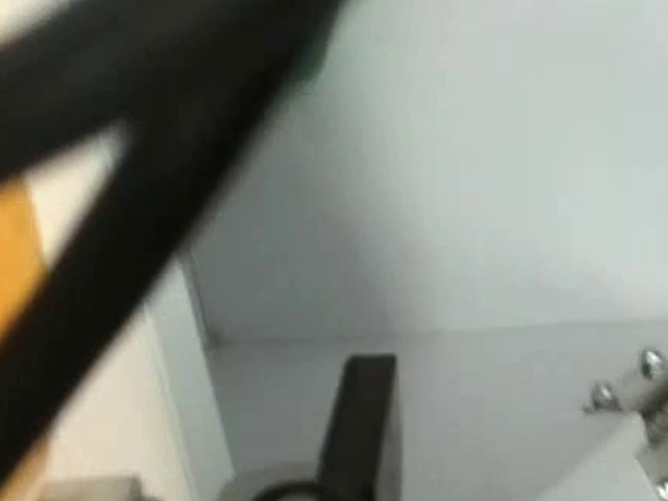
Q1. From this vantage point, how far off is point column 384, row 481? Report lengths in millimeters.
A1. 130 millimeters

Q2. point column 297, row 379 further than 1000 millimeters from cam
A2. nope

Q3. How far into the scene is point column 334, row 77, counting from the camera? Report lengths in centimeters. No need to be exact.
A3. 46 centimeters

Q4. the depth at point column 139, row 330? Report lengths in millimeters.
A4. 190 millimeters

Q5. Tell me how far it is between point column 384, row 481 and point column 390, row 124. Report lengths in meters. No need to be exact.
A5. 0.33 meters

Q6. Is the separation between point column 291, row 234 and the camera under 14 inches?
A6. nope

